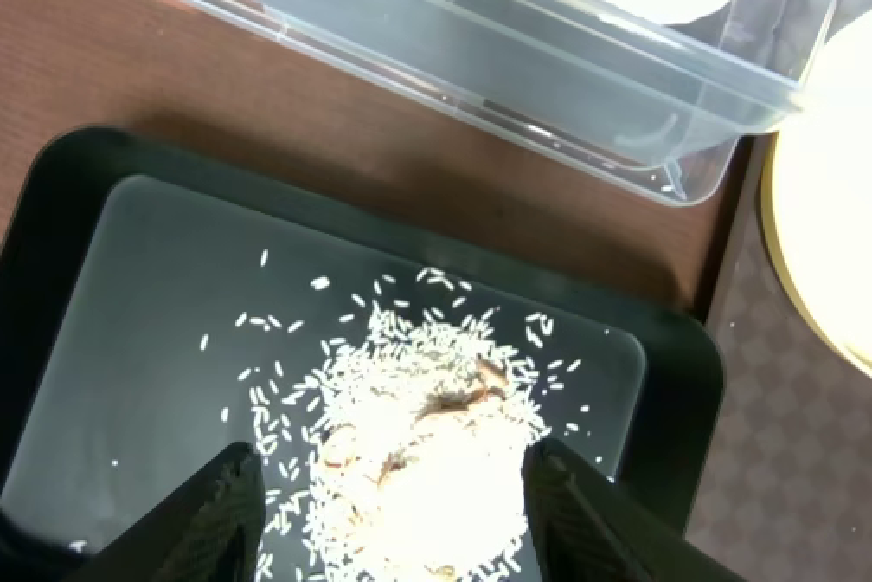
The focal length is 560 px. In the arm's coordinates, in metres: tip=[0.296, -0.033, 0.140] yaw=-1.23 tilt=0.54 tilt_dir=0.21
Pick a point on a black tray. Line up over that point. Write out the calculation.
Black tray: at (125, 397)
Spot straight below the gripper: (359, 378)
Offset right in the picture ≈ -0.099 m
Offset up in the picture ≈ -0.008 m
Picture right, in the arm's axes = (cos(yaw), sin(yaw)) = (cos(-1.23), sin(-1.23)) = (0.334, -0.942)
Picture up, in the arm's axes = (-sin(yaw), cos(yaw)) = (0.942, 0.334)
Move = offset right * picture right + offset up * picture up = -0.099 * (0.334, -0.942) + (-0.008) * (0.942, 0.334) = (-0.041, 0.091) m
New position = tip + move = (0.296, -0.033) + (-0.041, 0.091) = (0.255, 0.058) m
Length of the move = sqrt((-0.041)^2 + 0.091^2) = 0.100 m
Lined up before moving (within 0.02 m)? 0.100 >= 0.02, so no
